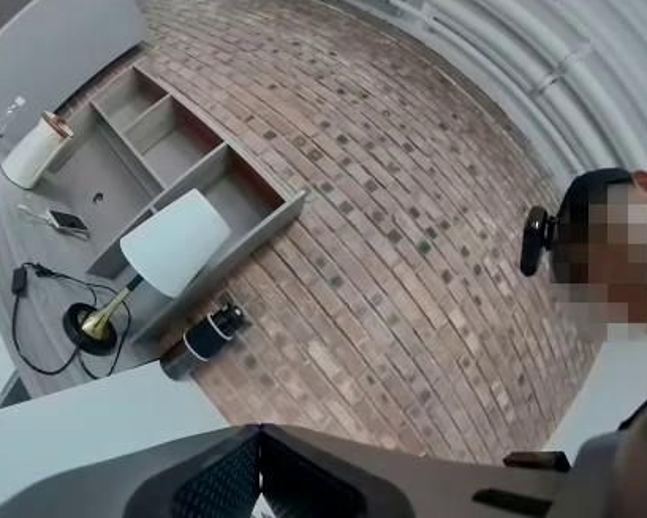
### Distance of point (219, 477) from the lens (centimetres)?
5.3 cm.

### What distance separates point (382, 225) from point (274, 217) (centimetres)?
35.1 cm.

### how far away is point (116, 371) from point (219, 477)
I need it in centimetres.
48.7 cm.

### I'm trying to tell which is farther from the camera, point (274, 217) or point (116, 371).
Point (274, 217).

